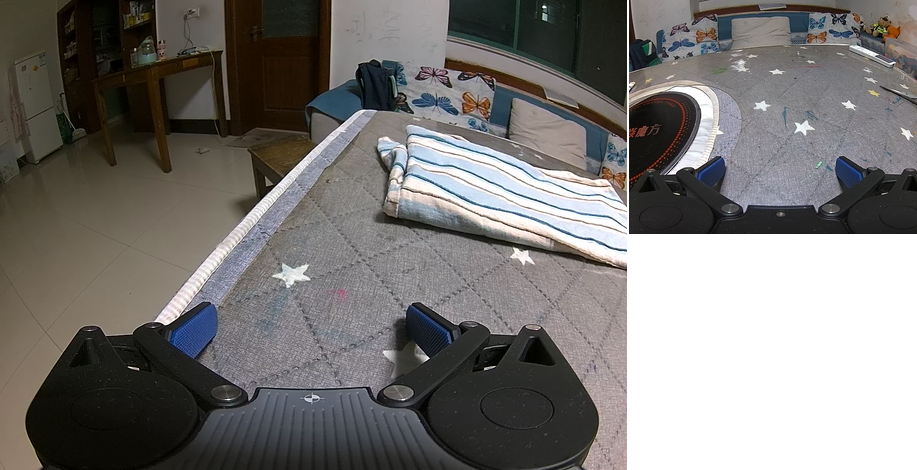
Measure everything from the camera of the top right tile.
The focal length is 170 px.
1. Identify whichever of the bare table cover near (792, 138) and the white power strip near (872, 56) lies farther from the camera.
the white power strip
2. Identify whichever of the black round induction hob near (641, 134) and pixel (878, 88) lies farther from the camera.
pixel (878, 88)
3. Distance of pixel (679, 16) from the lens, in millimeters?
1495 mm
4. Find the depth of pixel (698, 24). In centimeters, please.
140.5 cm
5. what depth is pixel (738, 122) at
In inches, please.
8.5 in
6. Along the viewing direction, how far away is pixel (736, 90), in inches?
11.1 in
